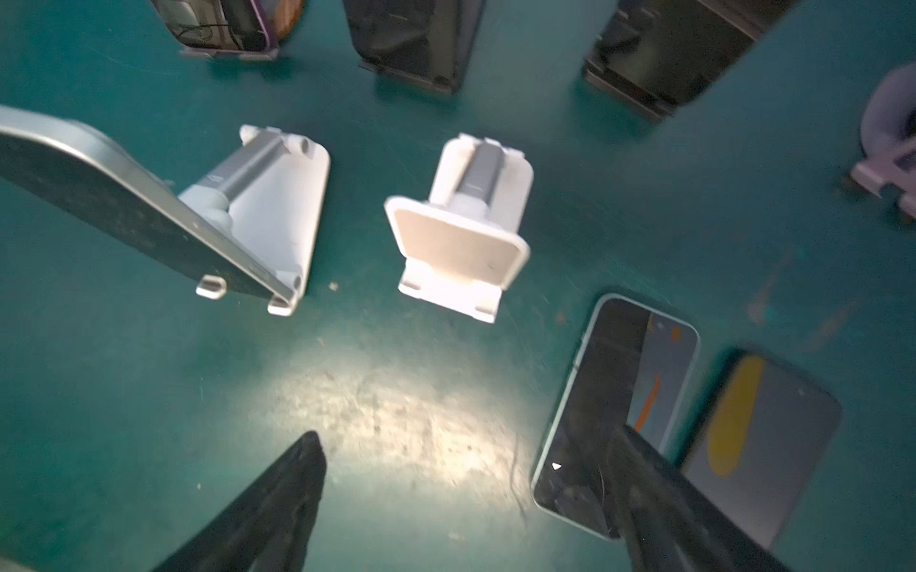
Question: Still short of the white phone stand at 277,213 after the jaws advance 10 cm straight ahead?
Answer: yes

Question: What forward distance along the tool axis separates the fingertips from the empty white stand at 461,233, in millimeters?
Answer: 72 mm

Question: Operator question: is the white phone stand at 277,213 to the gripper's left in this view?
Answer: yes

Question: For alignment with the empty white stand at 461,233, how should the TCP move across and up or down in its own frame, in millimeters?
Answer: right by 1 mm, then up by 41 mm

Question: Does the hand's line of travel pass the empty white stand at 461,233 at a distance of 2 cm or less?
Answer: no

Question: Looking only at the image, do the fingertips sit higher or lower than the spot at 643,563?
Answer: higher

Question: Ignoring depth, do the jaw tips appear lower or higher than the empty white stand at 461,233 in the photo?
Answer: lower

